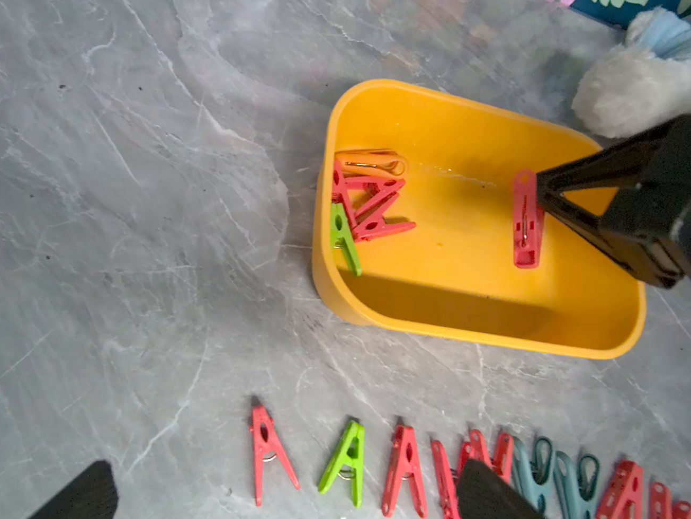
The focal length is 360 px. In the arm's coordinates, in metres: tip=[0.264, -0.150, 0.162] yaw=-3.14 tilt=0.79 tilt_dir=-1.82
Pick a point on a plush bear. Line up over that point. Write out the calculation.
Plush bear: at (637, 96)
Spot straight below the gripper: (238, 426)
Offset right in the image ≈ 0.331 m
Offset up in the image ≈ 0.252 m
Image right, in the arm's axes = (cos(yaw), sin(yaw)) = (cos(-3.14), sin(-3.14)) = (-1.000, -0.002)
Image up, in the arm's axes = (-sin(yaw), cos(yaw)) = (0.002, -1.000)
Move = offset right * image right + offset up * image up = 0.331 * (-1.000, -0.002) + 0.252 * (0.002, -1.000) = (-0.330, -0.253) m
Target = tip + move = (0.264, -0.150) + (-0.330, -0.253) = (-0.066, -0.403) m
Distance to move = sqrt((-0.330)^2 + (-0.253)^2) = 0.416 m
Lined up before the move (within 0.02 m)? 0.416 >= 0.02, so no
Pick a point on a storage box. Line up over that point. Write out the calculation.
Storage box: at (478, 337)
Spot straight below the gripper: (238, 426)
Offset right in the image ≈ 0.136 m
Offset up in the image ≈ 0.050 m
Image right, in the arm's axes = (cos(yaw), sin(yaw)) = (cos(-3.14), sin(-3.14)) = (-1.000, -0.002)
Image up, in the arm's axes = (-sin(yaw), cos(yaw)) = (0.002, -1.000)
Move = offset right * image right + offset up * image up = 0.136 * (-1.000, -0.002) + 0.050 * (0.002, -1.000) = (-0.136, -0.050) m
Target = tip + move = (0.264, -0.150) + (-0.136, -0.050) = (0.128, -0.200) m
Distance to move = sqrt((-0.136)^2 + (-0.050)^2) = 0.145 m
Lined up before the move (within 0.02 m)? 0.145 >= 0.02, so no
